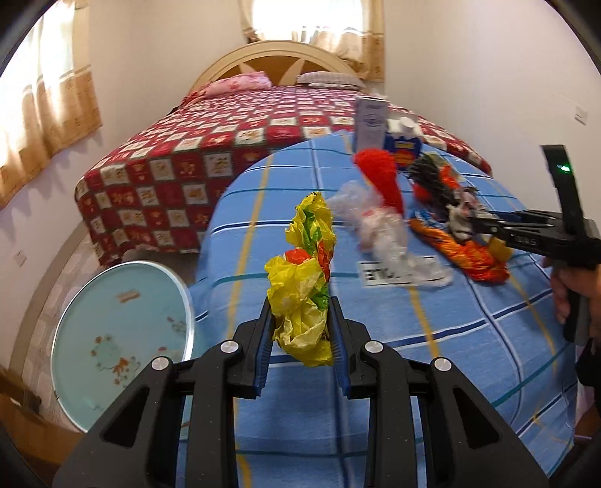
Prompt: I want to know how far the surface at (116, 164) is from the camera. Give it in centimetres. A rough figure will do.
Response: 59cm

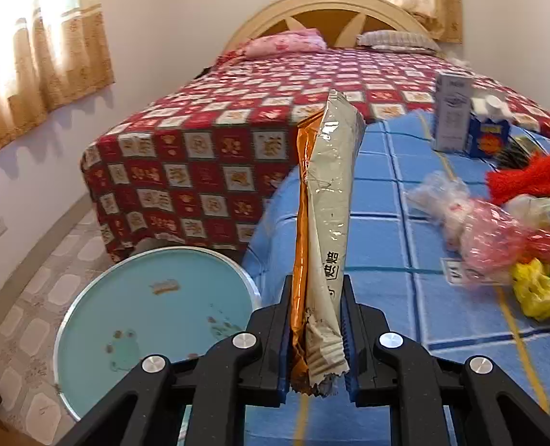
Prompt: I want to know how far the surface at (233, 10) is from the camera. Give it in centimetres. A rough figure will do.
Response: 217cm

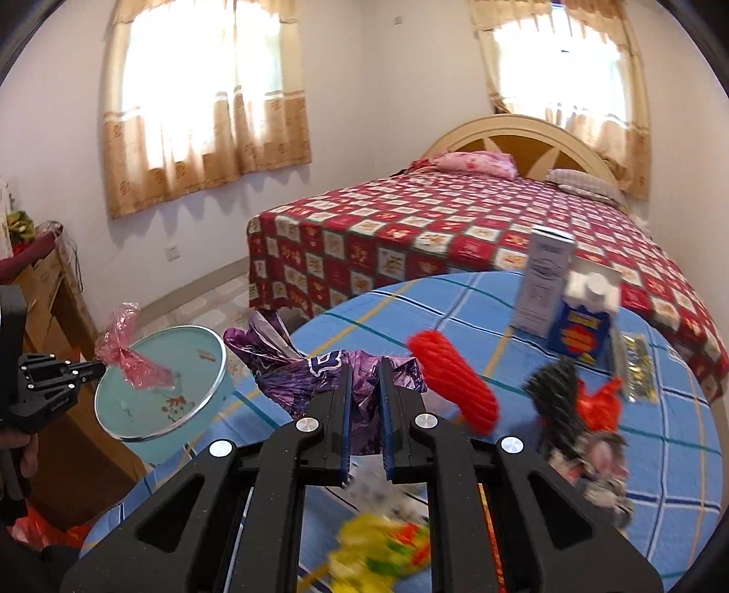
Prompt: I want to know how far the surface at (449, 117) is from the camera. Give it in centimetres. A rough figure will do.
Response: 211cm

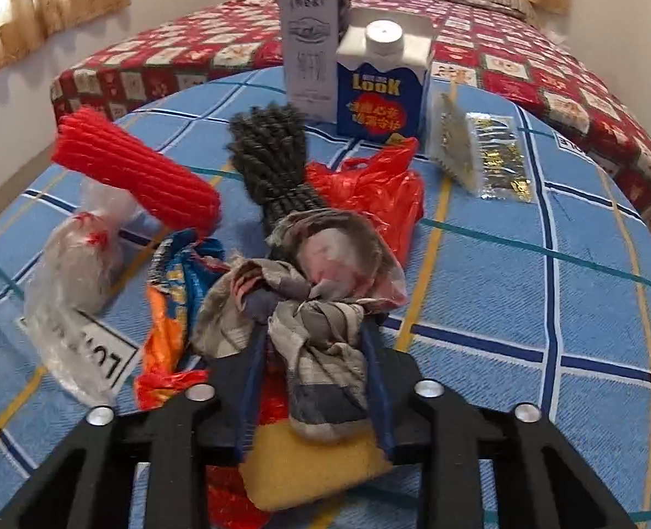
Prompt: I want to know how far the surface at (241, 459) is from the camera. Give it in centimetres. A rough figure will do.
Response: 6cm

